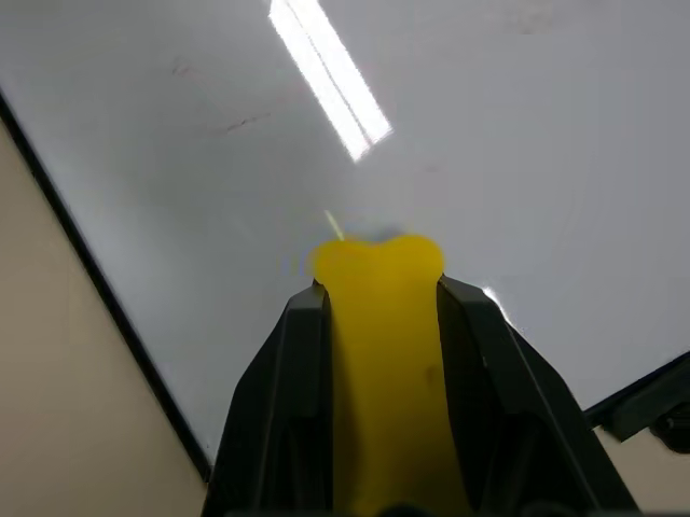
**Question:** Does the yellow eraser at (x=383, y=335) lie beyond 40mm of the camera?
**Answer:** yep

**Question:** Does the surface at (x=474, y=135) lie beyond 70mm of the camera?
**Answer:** yep

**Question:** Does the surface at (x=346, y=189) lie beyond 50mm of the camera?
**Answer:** yep

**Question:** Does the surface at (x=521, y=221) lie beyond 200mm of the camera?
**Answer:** nope

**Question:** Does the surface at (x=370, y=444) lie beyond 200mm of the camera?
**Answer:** nope

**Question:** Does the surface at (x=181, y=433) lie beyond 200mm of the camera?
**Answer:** nope

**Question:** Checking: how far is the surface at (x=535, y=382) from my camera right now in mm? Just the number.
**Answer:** 65

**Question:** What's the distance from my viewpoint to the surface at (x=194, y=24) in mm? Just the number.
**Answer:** 118

